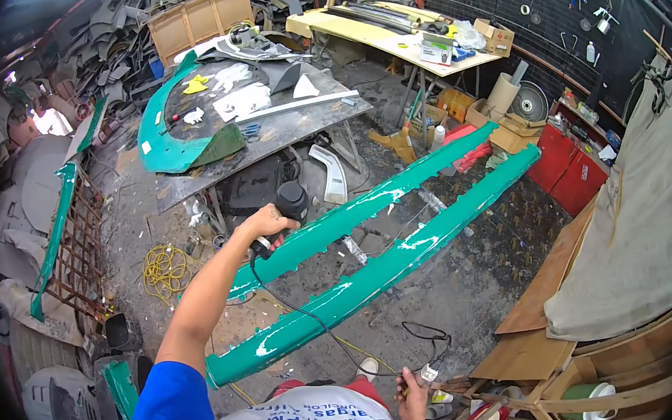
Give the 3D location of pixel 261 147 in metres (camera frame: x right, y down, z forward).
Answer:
(-0.350, -0.287, 1.114)

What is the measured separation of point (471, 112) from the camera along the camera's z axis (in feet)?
7.463

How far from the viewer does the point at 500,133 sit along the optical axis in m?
1.903

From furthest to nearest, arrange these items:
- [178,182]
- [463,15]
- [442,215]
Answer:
[463,15] → [178,182] → [442,215]

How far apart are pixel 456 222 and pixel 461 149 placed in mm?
464

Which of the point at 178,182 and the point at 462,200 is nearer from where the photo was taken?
the point at 462,200

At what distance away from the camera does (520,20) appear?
51.27 inches

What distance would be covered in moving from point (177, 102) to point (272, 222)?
174.9cm

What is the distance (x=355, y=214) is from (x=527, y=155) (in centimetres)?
106.8

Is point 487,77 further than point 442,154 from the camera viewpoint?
Yes

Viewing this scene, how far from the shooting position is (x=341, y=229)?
0.974 meters

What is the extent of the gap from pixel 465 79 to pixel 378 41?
1293mm

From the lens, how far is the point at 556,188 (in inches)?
68.85

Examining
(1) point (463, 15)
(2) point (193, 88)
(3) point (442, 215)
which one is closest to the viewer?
(3) point (442, 215)

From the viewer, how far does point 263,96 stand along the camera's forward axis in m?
1.398

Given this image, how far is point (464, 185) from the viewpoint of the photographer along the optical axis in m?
1.978

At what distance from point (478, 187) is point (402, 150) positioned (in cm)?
131.6

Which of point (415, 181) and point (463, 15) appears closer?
point (415, 181)

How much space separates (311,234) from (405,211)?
3.834 ft

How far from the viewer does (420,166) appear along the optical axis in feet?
3.565

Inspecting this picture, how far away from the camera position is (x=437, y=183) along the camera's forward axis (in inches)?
78.65

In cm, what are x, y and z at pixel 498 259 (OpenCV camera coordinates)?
(123.0, 39.4, 160.6)

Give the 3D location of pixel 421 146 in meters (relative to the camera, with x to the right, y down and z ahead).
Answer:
(0.821, -0.608, 2.274)
